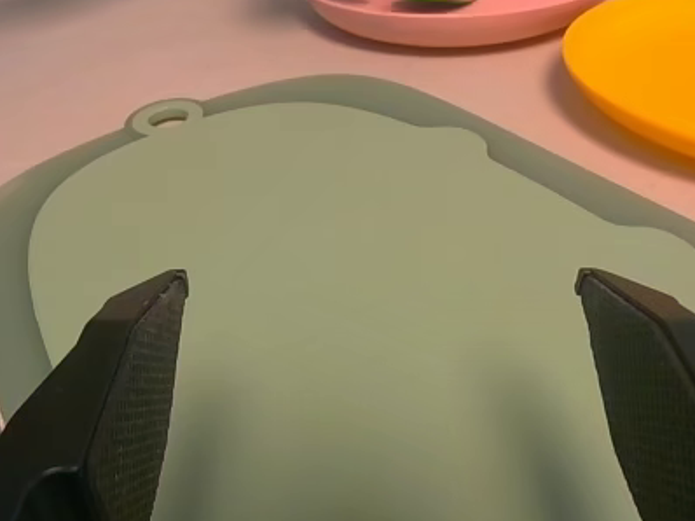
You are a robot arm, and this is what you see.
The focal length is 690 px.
The range from the camera to the spot at pixel (163,177) is 28.6 cm.
Of the spot at pixel (135,11) and the spot at pixel (467,198), the one nearer the lens is the spot at pixel (467,198).
Subtracting the depth of the spot at pixel (381,361) from that of the spot at pixel (472,37) gives 15.8 cm.
The depth of the spot at pixel (219,156) is 29.8 cm.
